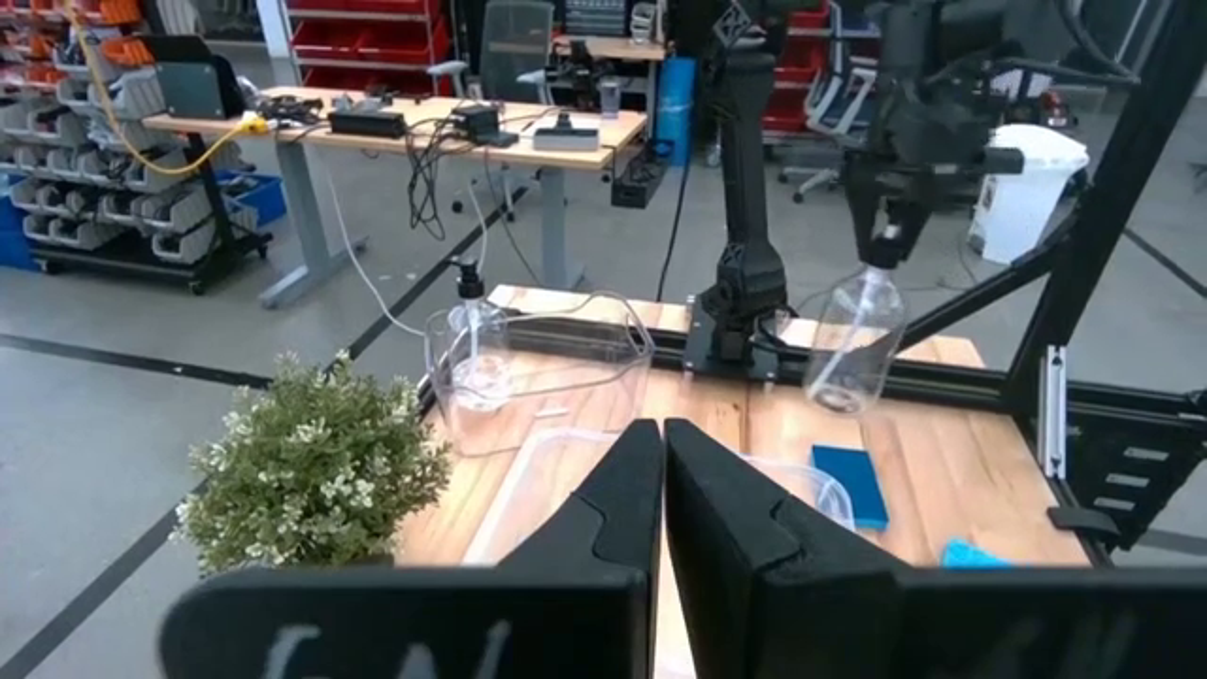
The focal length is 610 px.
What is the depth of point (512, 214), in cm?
351.0
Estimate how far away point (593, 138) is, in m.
2.020
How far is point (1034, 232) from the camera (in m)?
2.955
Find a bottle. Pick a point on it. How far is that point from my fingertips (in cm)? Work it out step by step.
Where the fingertips would meet: pixel (664, 451), depth ≈ 11.0 cm
Bottle: pixel (860, 327), depth ≈ 58.1 cm
Forward = object depth - fingertip depth = 58.1 - 11.0 = 47.1 cm
Right of the fingertips ≈ 23.1 cm
Down from the fingertips ≈ -3.6 cm
Distance = √(forward² + right² + down²) = √(47.1² + 23.1² + (-3.6)²) = 52.6 cm
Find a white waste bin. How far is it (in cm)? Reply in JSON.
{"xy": [1021, 197], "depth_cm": 292.1}
